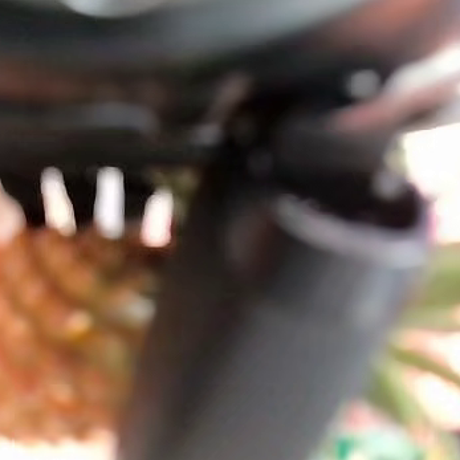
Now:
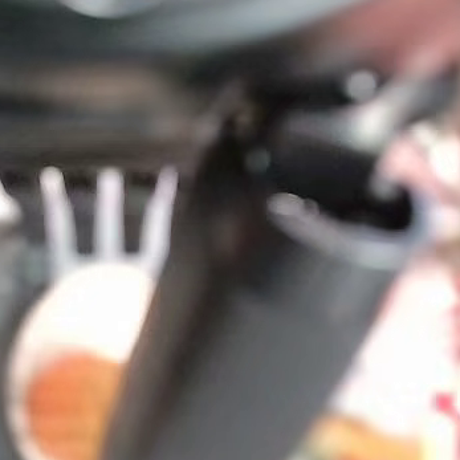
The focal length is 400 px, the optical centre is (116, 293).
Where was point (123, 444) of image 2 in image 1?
on the gripper
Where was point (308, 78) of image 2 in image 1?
on the gripper
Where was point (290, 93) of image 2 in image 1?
on the gripper
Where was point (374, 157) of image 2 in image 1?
on the gripper
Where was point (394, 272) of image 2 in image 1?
on the gripper
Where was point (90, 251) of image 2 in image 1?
moved
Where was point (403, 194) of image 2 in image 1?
on the gripper
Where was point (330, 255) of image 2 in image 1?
on the gripper
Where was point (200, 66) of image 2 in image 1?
on the gripper
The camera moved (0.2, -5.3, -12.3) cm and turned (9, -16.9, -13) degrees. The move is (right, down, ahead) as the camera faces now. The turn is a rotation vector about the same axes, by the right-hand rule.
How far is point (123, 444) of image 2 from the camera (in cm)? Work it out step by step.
Match in image 1: it moves with the camera, so can't triangulate
Depth ≈ 8.6 cm
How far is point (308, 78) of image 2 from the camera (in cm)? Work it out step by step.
Match in image 1: it moves with the camera, so can't triangulate
Depth ≈ 4.1 cm
